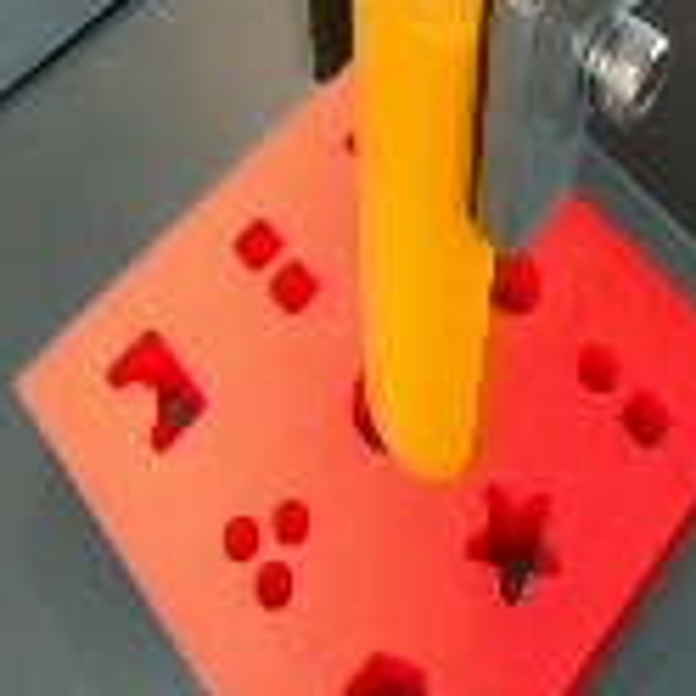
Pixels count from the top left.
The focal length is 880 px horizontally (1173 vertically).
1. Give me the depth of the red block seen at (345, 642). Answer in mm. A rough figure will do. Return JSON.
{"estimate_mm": 332}
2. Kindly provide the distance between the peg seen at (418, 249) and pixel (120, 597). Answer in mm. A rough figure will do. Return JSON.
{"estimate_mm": 289}
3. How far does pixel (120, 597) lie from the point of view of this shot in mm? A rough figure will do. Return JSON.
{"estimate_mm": 397}
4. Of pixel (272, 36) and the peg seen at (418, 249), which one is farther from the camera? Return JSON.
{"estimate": "pixel (272, 36)"}
